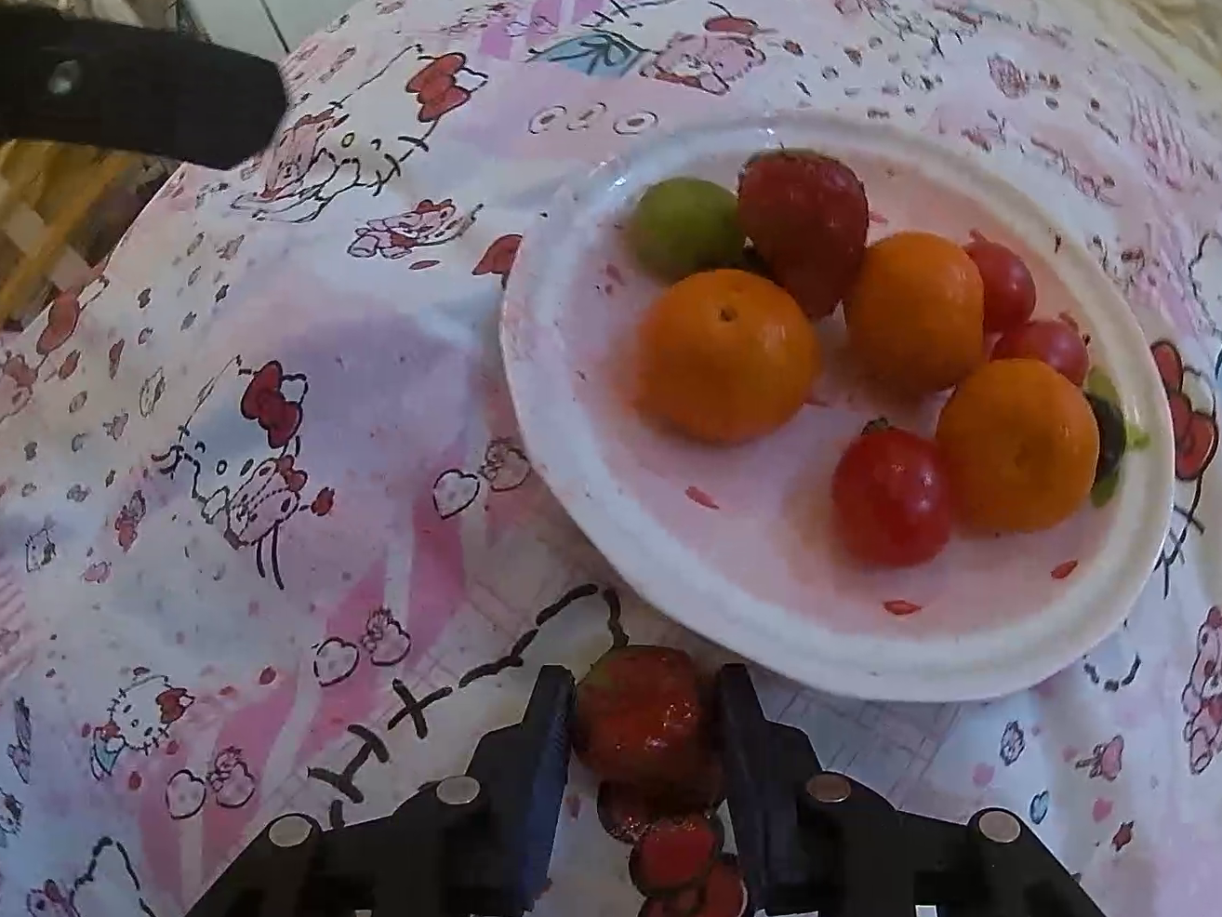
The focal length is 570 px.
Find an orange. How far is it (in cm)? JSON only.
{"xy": [731, 356], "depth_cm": 12.0}
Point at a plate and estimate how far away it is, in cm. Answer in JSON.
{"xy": [721, 537], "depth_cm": 13.2}
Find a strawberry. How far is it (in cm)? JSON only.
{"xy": [803, 209], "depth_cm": 12.0}
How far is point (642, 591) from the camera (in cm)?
10.7
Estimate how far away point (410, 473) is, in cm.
14.2
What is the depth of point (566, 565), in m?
0.138
